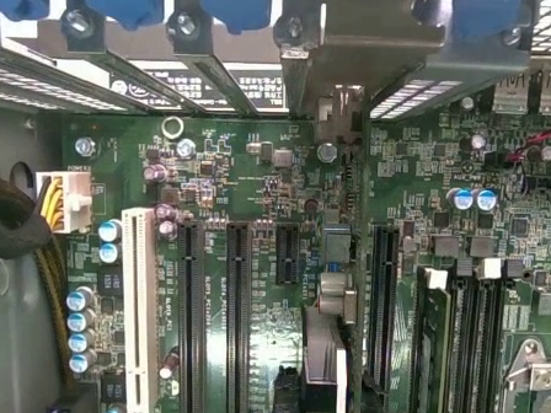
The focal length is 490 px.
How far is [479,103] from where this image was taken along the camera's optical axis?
19.1 cm

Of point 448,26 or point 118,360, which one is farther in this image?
point 118,360

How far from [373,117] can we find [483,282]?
0.081m

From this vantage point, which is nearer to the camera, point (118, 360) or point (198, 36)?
point (198, 36)

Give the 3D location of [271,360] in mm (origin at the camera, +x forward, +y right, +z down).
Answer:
(208, -2, 68)

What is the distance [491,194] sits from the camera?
190mm

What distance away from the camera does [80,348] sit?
0.671 ft

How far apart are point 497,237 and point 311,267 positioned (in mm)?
80

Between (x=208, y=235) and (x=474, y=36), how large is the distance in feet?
0.463

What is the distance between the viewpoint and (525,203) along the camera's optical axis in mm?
199

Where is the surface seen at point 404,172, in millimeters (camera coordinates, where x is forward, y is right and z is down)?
(201, 54, -14)

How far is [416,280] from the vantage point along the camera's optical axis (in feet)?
0.667

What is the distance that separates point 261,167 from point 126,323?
0.085m

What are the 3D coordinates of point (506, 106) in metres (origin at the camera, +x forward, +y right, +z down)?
(0.182, 0.088, -0.038)

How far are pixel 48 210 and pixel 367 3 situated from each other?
0.453 ft

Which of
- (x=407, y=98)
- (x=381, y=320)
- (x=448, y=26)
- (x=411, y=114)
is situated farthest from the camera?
(x=381, y=320)

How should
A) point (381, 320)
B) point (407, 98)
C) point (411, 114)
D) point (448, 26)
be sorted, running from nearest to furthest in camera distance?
point (448, 26), point (407, 98), point (411, 114), point (381, 320)

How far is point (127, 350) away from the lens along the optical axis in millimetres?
197

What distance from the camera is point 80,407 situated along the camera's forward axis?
7.79 inches

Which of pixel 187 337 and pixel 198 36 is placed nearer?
pixel 198 36

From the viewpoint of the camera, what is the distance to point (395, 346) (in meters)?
0.205

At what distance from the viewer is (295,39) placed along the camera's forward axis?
9.3 cm

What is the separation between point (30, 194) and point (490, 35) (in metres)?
0.180
